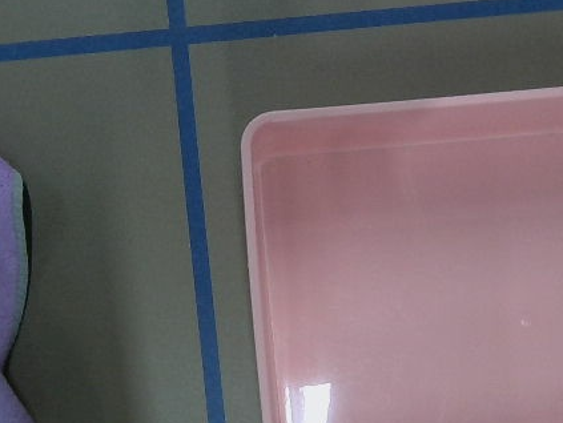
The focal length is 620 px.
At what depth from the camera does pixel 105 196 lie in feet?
1.181

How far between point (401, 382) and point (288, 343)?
0.071 meters

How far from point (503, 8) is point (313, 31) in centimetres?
11.8

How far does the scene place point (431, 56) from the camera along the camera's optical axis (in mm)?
376

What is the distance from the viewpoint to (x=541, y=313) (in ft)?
1.234

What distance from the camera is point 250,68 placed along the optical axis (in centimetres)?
36.7

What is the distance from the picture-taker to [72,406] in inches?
14.09

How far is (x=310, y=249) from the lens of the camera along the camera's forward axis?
0.366 meters

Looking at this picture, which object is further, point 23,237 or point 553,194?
point 553,194

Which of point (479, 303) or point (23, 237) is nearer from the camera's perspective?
point (23, 237)

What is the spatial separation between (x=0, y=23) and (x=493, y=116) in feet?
0.923

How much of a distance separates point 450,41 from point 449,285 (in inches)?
5.79

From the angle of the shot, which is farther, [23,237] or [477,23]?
[477,23]

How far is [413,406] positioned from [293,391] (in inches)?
2.83

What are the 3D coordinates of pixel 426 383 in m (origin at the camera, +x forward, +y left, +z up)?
(0.371, -0.086, -0.102)

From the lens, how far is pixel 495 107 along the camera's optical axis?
0.935 feet

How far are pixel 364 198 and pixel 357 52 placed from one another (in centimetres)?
8.8

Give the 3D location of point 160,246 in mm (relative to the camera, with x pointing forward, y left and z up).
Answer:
(362, 72, -21)

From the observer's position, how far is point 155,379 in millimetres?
361

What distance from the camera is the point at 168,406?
0.362m

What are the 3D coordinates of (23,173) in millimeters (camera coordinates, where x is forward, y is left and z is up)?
(357, 152, 22)
